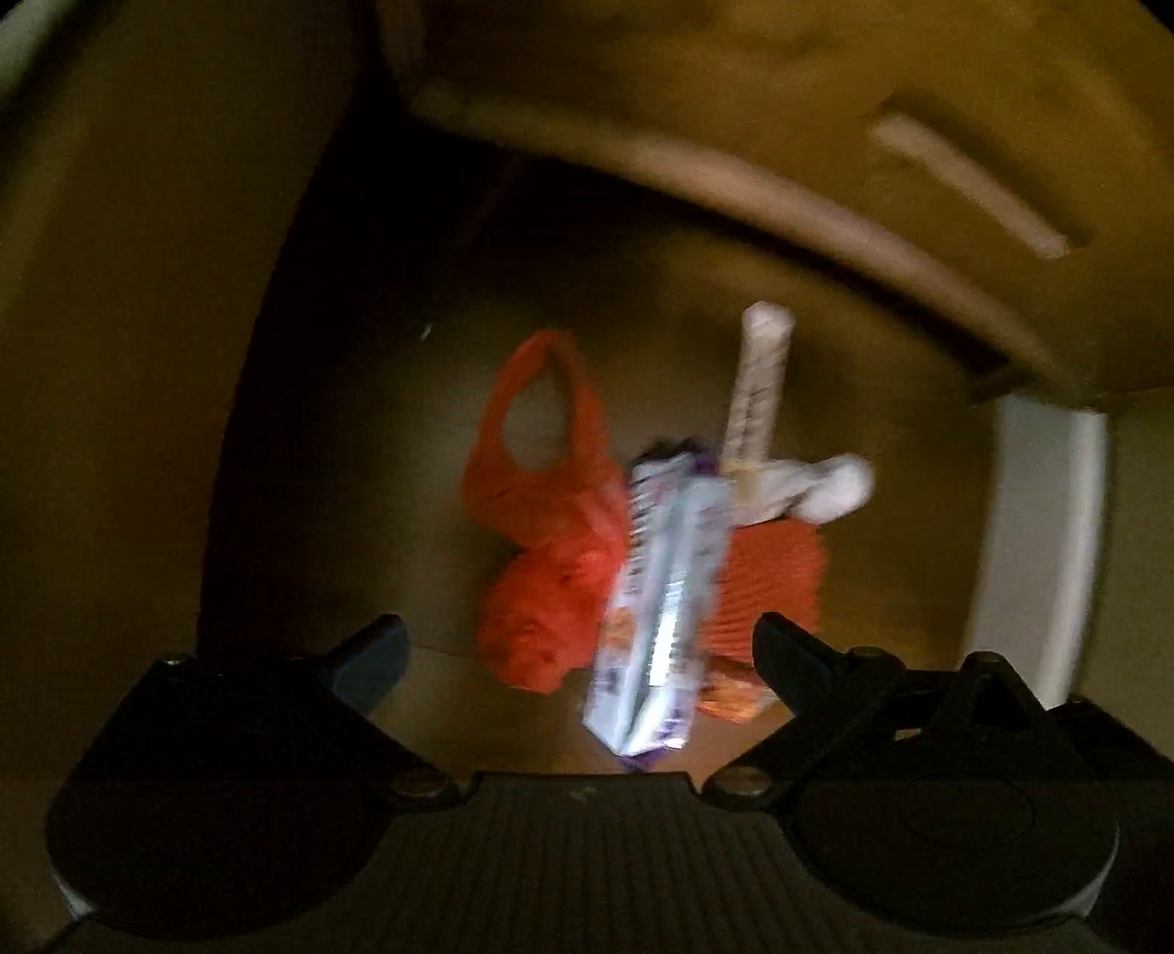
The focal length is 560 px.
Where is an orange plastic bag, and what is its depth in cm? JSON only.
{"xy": [569, 511], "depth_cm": 30.2}
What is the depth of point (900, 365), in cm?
34.9
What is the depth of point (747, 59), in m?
0.118
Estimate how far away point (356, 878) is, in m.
0.044
